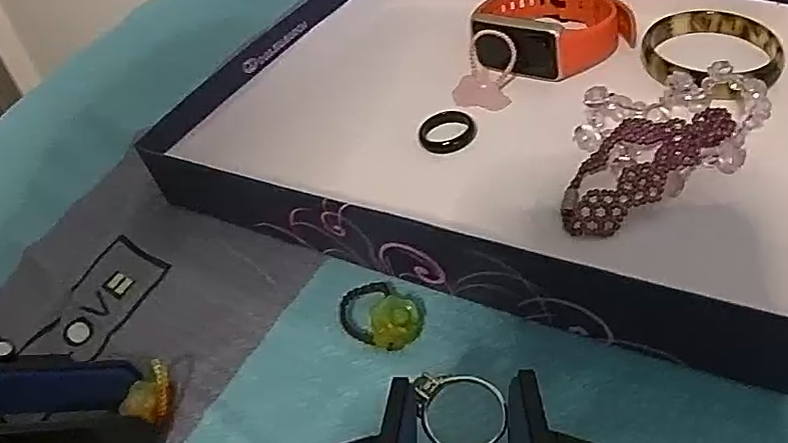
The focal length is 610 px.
### What width must the gripper clear to close on the small green charm seen at <396, 318>, in cm?
~1.8 centimetres

